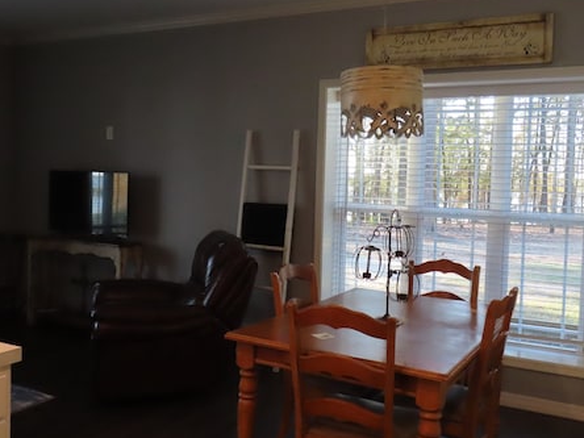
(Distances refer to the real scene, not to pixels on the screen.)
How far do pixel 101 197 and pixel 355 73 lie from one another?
323 centimetres

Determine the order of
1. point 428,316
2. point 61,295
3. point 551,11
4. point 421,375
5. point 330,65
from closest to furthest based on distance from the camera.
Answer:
point 421,375 → point 428,316 → point 551,11 → point 330,65 → point 61,295

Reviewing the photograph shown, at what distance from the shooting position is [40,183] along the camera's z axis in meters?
5.73

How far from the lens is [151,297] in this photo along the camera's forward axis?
4.20 meters

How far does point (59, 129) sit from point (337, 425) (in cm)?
422

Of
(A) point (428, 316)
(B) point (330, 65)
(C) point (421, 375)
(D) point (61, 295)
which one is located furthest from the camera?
(D) point (61, 295)

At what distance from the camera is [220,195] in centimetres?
471

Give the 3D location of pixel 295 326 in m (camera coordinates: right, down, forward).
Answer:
(0.01, 0.39, 2.21)

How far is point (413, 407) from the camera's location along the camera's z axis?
117 inches

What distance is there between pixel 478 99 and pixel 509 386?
5.84 ft

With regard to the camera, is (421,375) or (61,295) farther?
(61,295)

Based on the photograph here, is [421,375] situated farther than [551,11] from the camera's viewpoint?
No

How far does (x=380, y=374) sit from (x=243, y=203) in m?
2.55

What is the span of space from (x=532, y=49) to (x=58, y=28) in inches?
151

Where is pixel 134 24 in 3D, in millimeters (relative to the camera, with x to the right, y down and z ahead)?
(-1273, -1577, 4899)

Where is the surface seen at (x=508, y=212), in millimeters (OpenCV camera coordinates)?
(1341, -42, 3798)

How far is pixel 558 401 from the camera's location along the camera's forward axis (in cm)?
363

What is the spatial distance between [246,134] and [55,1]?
65.6 inches

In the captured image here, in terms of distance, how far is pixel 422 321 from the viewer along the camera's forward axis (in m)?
2.79

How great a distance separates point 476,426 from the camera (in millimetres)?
2473

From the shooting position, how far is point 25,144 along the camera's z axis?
5770mm

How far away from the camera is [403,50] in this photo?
12.7ft
